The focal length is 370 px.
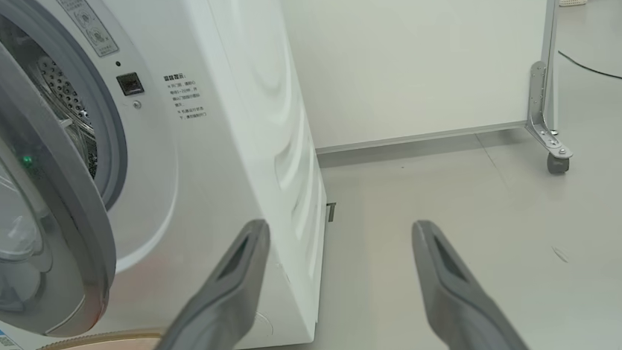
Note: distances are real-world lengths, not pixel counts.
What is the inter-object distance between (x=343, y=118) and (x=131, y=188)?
60.3 cm

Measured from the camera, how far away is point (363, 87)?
0.875 metres

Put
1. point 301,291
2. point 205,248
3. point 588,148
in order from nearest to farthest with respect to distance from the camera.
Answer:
point 205,248
point 301,291
point 588,148

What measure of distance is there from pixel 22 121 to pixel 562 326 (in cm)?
63.4

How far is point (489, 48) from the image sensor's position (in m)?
0.795

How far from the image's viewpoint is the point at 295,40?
82.9cm

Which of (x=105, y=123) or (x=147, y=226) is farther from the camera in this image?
(x=147, y=226)

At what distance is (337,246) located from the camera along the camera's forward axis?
0.734m

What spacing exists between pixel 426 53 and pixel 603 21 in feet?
4.846

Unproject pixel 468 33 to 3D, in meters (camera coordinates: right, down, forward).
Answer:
(0.330, -0.299, 0.783)

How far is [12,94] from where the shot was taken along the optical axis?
212 mm

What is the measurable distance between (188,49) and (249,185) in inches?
5.44

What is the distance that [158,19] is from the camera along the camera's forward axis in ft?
0.985

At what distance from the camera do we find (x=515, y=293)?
55.6cm

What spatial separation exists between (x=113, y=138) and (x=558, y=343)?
602 mm

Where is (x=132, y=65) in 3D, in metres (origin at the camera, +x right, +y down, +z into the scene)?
(-0.160, -0.097, 0.337)

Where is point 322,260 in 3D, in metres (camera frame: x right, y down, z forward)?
(0.020, 0.165, 0.708)

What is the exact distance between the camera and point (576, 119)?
97.2cm

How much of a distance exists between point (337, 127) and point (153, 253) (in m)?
0.602

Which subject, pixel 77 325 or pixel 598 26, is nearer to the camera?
pixel 77 325

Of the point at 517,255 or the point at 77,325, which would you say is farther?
the point at 517,255

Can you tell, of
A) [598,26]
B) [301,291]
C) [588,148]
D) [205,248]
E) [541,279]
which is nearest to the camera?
[205,248]

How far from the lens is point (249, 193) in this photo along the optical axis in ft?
1.260
